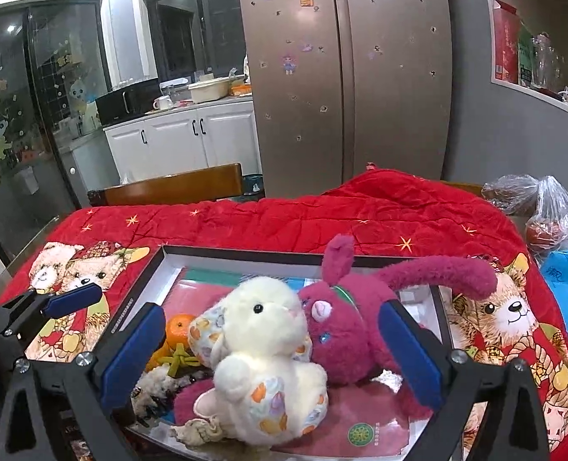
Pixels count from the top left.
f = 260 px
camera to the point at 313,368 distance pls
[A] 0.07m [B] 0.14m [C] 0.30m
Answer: B
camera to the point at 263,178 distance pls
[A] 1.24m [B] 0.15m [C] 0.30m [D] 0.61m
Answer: A
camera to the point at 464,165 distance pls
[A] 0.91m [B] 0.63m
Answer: A
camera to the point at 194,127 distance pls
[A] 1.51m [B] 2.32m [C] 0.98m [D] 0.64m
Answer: A
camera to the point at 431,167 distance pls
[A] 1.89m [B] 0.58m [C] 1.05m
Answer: C
